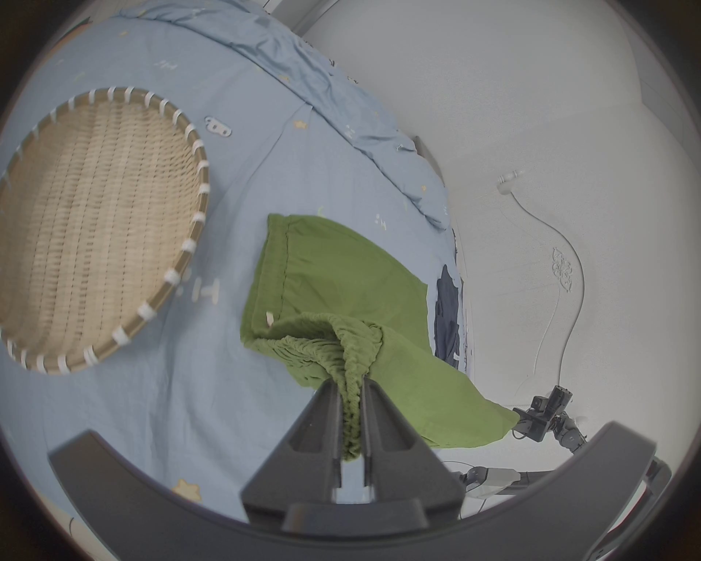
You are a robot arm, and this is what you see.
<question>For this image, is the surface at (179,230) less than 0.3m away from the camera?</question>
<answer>yes</answer>
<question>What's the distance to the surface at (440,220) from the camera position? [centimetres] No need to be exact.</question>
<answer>79cm</answer>
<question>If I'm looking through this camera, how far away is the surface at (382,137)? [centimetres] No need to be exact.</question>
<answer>52cm</answer>
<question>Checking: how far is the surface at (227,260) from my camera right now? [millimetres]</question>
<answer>202mm</answer>
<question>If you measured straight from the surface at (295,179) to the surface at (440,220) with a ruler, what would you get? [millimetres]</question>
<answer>711mm</answer>
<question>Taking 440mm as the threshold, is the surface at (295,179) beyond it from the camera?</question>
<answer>no</answer>
